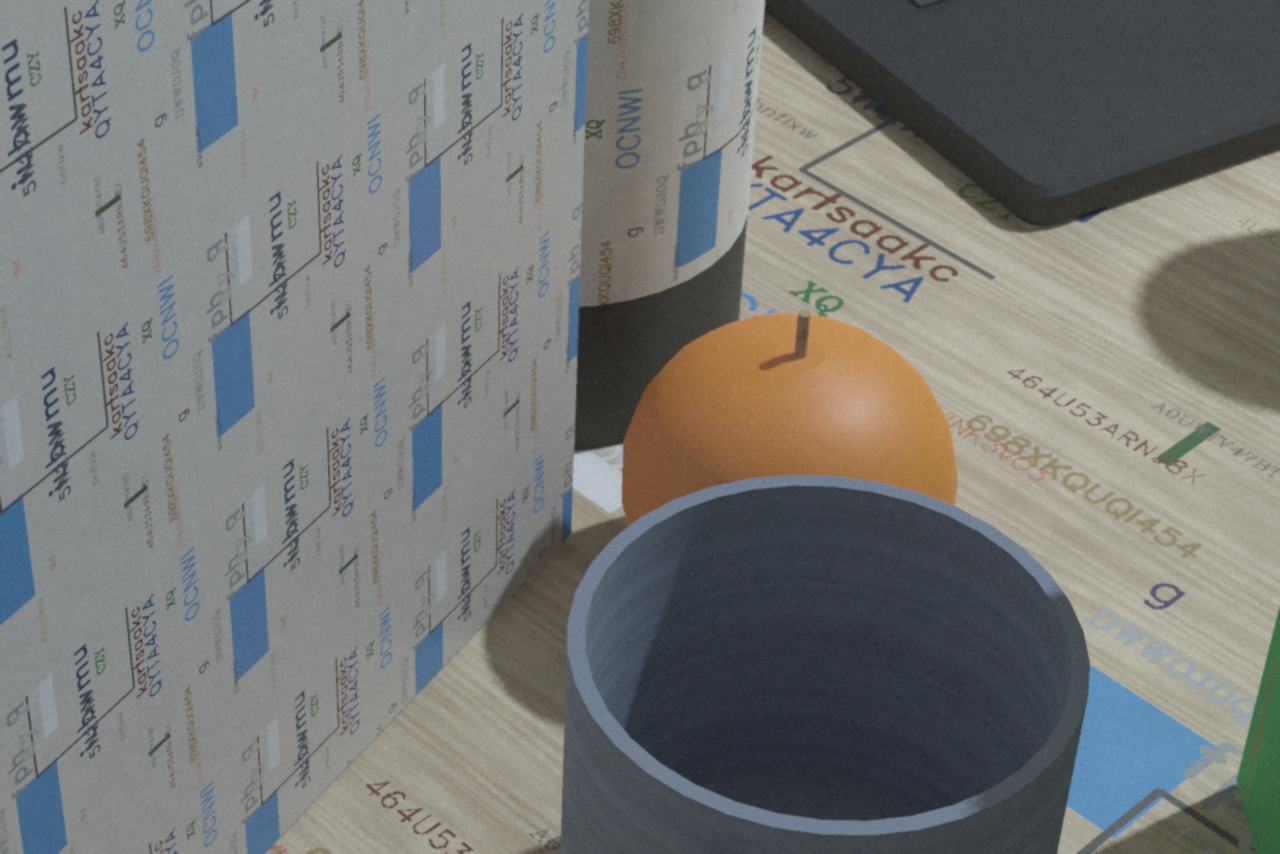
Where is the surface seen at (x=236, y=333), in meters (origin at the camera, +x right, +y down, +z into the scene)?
(-0.065, -0.015, 0.449)

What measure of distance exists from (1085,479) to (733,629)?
138mm

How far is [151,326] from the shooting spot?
1.397ft

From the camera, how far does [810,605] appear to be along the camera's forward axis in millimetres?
513

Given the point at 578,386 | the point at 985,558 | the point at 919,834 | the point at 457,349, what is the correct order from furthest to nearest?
the point at 578,386
the point at 457,349
the point at 985,558
the point at 919,834

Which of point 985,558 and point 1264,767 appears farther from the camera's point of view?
point 1264,767

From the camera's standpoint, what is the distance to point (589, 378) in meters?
0.61

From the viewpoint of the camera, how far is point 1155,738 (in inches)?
21.97

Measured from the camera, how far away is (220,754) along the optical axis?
49.4 centimetres

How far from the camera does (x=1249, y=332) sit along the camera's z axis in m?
0.67

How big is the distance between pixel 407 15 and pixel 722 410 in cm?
11.7

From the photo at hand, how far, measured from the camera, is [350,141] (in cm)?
45.9

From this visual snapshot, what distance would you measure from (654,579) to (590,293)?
0.12 meters

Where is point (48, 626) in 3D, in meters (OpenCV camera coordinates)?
(-0.091, 0.031, 0.430)

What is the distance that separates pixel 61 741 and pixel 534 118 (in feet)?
0.48

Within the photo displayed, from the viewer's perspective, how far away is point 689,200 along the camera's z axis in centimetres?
59.2

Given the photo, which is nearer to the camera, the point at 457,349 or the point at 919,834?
the point at 919,834

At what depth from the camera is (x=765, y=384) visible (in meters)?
0.54

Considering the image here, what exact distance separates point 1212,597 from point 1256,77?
7.77 inches

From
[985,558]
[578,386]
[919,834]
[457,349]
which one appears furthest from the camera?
[578,386]

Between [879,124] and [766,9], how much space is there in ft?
0.20

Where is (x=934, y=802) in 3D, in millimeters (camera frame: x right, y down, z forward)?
(56, 71, 530)
